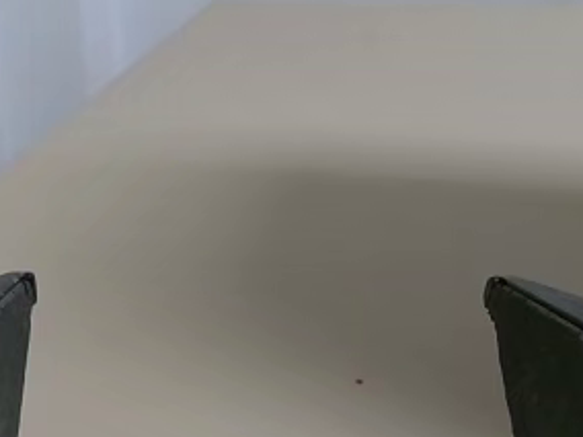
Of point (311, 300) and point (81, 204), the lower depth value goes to point (311, 300).
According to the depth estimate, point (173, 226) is 35.4 cm from the camera.
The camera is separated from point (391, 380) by 25.0 cm.
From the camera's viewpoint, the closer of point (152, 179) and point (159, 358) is point (159, 358).
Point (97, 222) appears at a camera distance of 36.2 cm.
